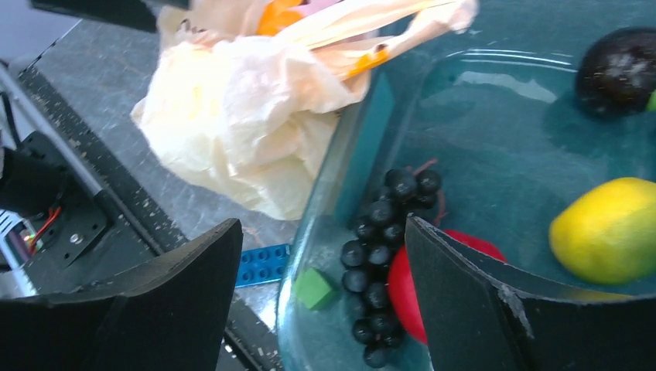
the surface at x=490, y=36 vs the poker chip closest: poker chip not found
dist the blue brick near x=263, y=263 to the surface at x=45, y=96: 43 cm
green cube in frame: yes
red apple position in the image: x=402, y=290
